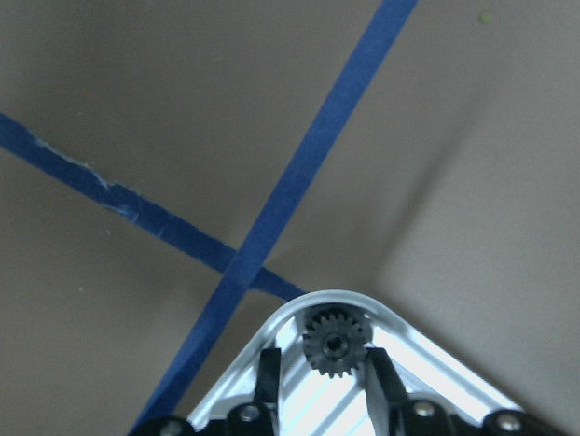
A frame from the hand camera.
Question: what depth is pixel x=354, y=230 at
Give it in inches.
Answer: 6.1 inches.

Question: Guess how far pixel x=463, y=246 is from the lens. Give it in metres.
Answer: 0.158 metres.

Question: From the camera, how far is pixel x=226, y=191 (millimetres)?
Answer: 152 millimetres.

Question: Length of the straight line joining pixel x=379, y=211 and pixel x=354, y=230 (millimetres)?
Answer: 11 millimetres.

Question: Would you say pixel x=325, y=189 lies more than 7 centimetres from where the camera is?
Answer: Yes.

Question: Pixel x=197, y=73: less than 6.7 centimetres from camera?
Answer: No.

